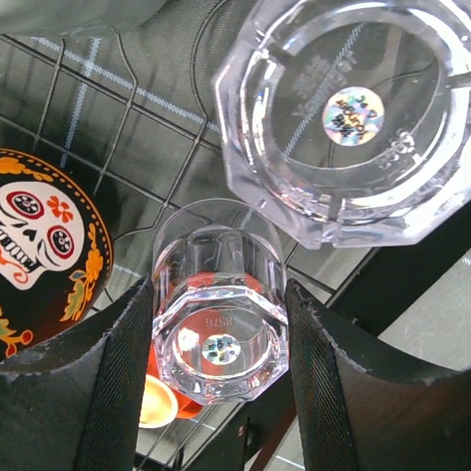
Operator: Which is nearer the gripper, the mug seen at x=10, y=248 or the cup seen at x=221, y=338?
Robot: cup
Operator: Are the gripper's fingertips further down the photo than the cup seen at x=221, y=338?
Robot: no
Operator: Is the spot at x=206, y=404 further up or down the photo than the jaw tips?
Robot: down
